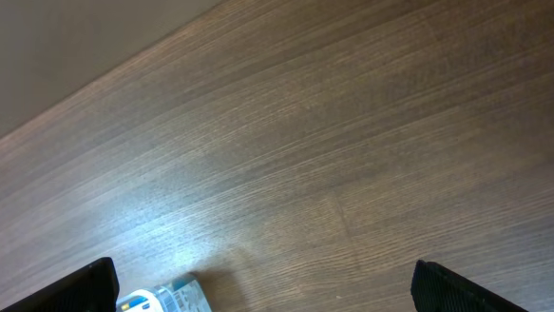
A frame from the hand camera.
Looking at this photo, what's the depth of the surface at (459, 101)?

Approximately 0.333 m

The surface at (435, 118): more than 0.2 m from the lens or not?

Yes

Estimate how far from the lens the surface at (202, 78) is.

Approximately 0.414 m

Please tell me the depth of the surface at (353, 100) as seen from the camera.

Approximately 0.362 m

